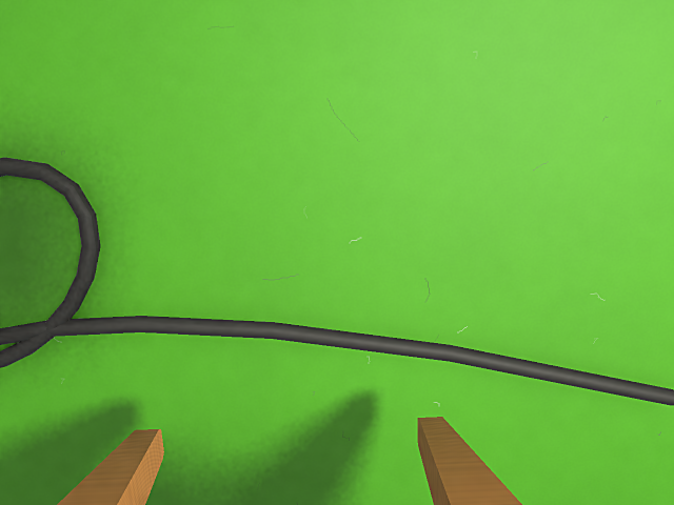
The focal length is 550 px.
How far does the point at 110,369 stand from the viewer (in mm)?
178

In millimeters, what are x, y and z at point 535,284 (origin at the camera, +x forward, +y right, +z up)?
(171, 62, -10)

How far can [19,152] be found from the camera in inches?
6.33

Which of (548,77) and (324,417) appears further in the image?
(324,417)

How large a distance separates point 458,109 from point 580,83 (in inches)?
1.38

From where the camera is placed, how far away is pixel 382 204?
164mm

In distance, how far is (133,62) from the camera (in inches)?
6.08

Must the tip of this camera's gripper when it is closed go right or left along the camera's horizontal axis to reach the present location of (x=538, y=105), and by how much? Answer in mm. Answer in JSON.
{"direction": "right", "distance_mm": 70}

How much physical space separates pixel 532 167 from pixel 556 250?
0.089 ft

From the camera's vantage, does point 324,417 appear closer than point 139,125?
No

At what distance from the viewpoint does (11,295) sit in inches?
6.76

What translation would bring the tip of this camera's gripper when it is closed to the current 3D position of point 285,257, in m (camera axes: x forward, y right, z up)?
(0.024, -0.004, 0.047)

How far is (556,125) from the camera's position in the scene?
0.520 ft

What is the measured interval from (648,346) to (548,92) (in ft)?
0.289

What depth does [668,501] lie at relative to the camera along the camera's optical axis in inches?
7.49

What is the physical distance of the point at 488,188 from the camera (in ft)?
0.535

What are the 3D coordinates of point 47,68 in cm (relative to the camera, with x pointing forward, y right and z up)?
(15.5, -8.2, 5.2)

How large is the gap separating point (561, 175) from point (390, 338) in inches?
2.81

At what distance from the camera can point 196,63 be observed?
15.4cm

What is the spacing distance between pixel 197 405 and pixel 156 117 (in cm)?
9.3

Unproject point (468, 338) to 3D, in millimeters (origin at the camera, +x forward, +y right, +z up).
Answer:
(175, 42, -28)

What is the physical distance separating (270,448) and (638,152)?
0.490ft

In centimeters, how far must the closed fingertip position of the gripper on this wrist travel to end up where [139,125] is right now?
9.7
